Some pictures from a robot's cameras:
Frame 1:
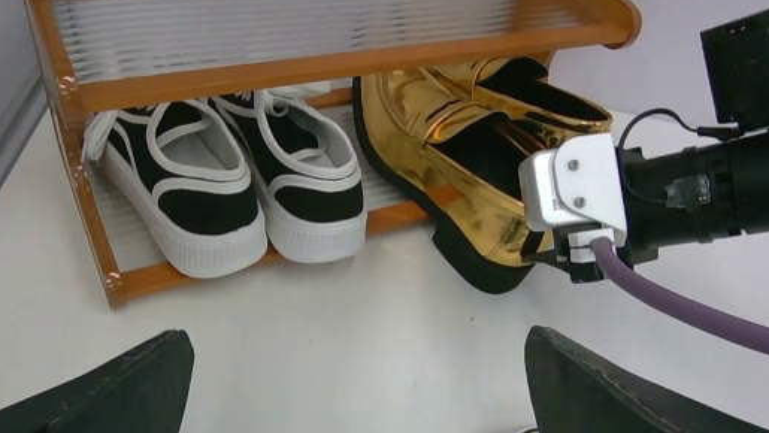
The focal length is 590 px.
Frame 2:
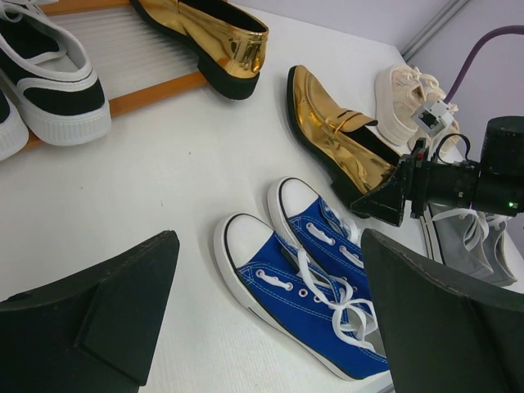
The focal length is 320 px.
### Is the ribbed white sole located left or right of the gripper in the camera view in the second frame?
Left.

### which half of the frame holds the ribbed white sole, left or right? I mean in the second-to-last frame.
Left.

